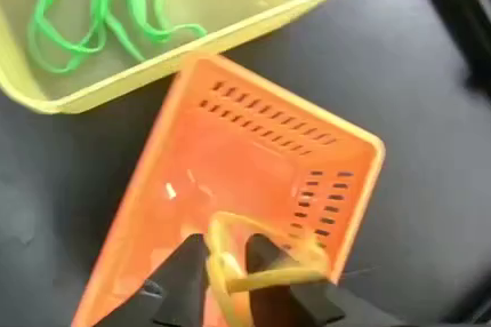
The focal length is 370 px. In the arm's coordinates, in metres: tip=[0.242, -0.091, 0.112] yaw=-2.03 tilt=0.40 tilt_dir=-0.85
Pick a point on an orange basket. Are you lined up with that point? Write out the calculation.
Orange basket: at (252, 156)
Where the gripper would land: (181, 223)
Gap right in the picture ≈ 0.047 m
Gap up in the picture ≈ 0.043 m
Picture right, in the arm's axes = (cos(yaw), sin(yaw)) = (cos(-2.03), sin(-2.03)) = (-0.443, -0.896)
Picture up, in the arm's axes = (-sin(yaw), cos(yaw)) = (0.896, -0.443)
Move = gap right · picture right + gap up · picture up = 0.047 · (-0.443, -0.896) + 0.043 · (0.896, -0.443) = (0.018, -0.061) m
New position = tip + move = (0.242, -0.091) + (0.018, -0.061) = (0.260, -0.152) m
Length of the move = √(0.018² + (-0.061)²) = 0.064 m
Lined up (within 0.02 m)? 0.064 ≥ 0.02, so no
